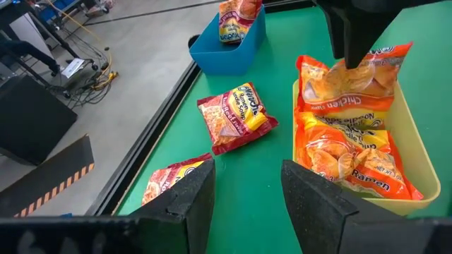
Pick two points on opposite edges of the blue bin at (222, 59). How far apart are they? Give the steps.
Actual size ~ 18.2 cm
Edges: (189, 51), (264, 38)
Apparent size = sqrt((264 - 189)**2 + (51 - 38)**2) = 76 px
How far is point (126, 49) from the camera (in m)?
3.062
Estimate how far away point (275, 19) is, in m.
0.595
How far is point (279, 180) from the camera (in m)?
0.320
